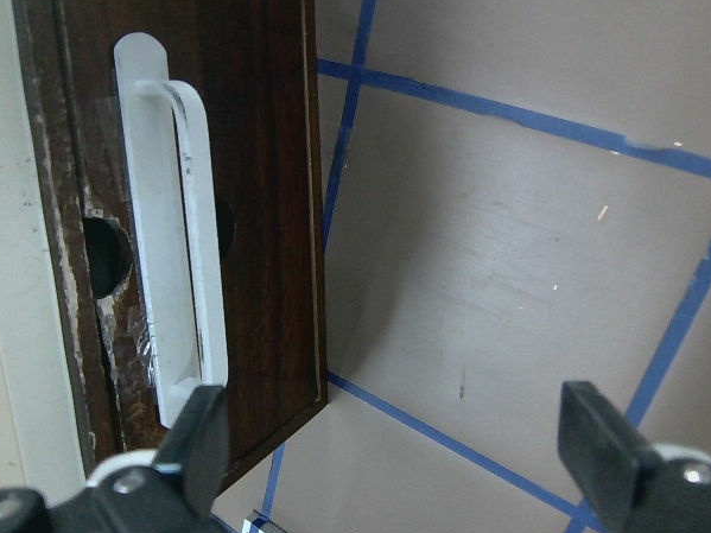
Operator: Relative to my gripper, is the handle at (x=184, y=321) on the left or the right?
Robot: Left
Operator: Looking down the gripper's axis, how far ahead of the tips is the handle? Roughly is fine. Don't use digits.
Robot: Thirteen centimetres
